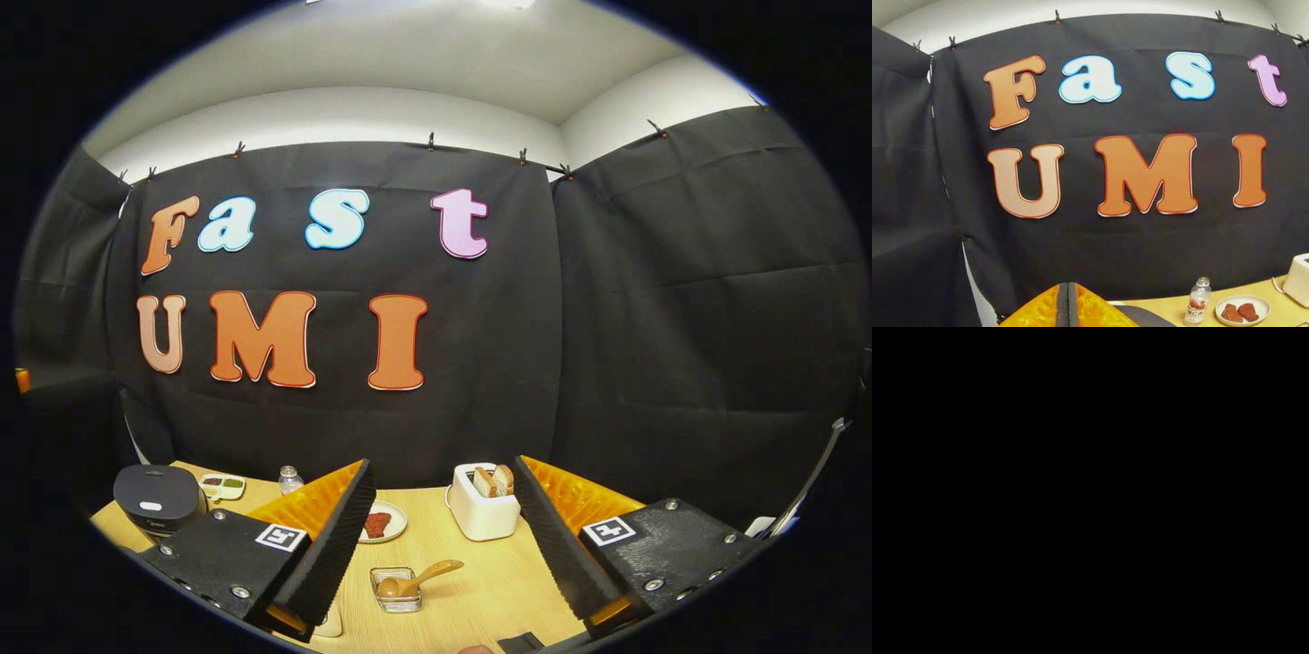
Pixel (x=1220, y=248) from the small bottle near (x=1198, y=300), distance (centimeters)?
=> 31.4
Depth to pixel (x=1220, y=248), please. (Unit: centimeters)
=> 75.9
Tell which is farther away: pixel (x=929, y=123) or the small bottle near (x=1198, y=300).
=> pixel (x=929, y=123)
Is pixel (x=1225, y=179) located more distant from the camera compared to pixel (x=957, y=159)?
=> no
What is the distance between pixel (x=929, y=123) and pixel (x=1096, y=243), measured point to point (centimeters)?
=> 89.4
